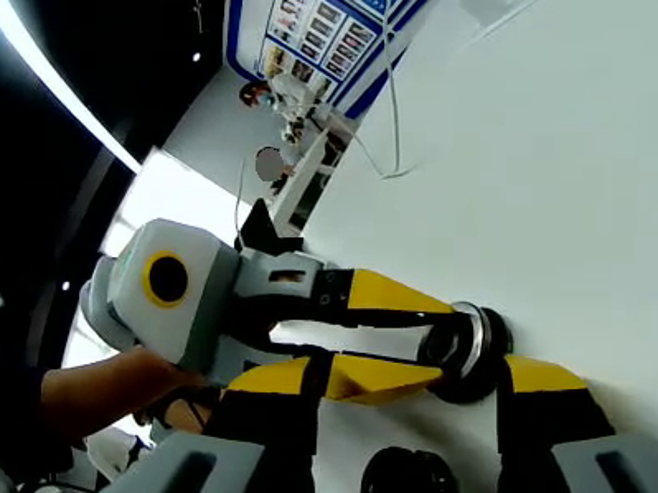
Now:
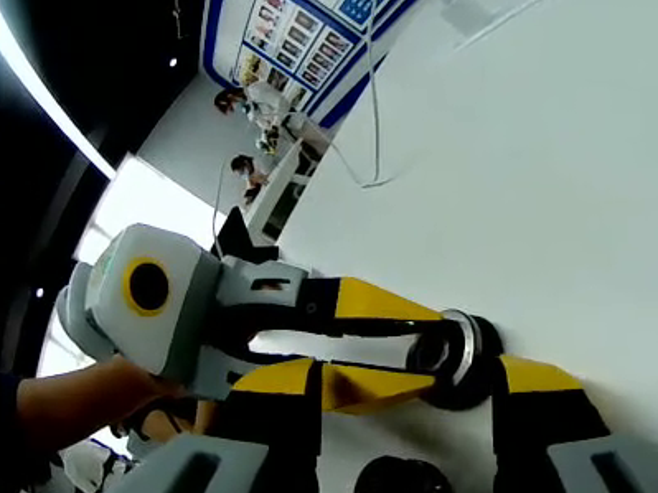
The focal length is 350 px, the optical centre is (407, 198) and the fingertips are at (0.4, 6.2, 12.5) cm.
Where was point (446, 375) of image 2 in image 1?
[454, 368]
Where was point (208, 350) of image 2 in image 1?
[227, 340]
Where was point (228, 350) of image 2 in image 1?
[246, 340]
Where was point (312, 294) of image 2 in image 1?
[326, 285]
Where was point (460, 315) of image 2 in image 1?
[471, 308]
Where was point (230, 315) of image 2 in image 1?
[248, 306]
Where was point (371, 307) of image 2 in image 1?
[383, 299]
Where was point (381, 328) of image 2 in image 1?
[394, 320]
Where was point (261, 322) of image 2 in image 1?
[280, 312]
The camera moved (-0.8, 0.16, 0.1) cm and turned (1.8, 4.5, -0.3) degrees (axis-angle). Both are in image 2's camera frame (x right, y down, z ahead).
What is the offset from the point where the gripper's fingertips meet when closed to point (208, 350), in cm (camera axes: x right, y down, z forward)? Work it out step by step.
Same point in image 1: (227, 340)
Lens distortion: too large to triangulate
Depth ≈ 14.4 cm
Right of the camera ≈ -10.1 cm
Down from the camera ≈ 7.7 cm
Offset = (right, down, depth) - fingertips = (-10.1, 7.7, 14.4) - (0.4, 6.2, 12.5) = (-10.5, 1.5, 1.9) cm
If I closed now, would that point be between the fingertips? no
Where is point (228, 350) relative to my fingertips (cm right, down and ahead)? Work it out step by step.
Same point in image 1: (246, 340)
Lens distortion: too large to triangulate
Depth ≈ 14.7 cm
Right of the camera ≈ -9.0 cm
Down from the camera ≈ 7.6 cm
Offset = (right, down, depth) - fingertips = (-9.0, 7.6, 14.7) - (0.4, 6.2, 12.5) = (-9.4, 1.4, 2.2) cm
If I closed now, would that point be between the fingertips? no
